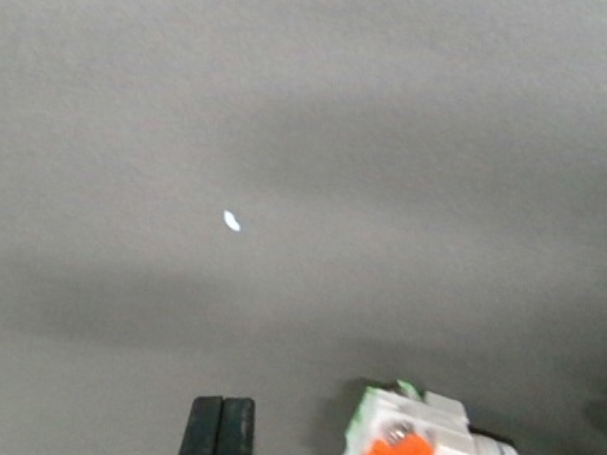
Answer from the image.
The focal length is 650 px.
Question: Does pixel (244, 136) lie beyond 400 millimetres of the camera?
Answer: No.

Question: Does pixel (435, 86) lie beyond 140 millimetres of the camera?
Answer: Yes.

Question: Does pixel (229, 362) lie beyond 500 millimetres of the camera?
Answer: No.

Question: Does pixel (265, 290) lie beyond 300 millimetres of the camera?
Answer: No.

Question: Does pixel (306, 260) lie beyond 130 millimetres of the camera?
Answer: Yes.

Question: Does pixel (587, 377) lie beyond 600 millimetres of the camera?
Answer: No.

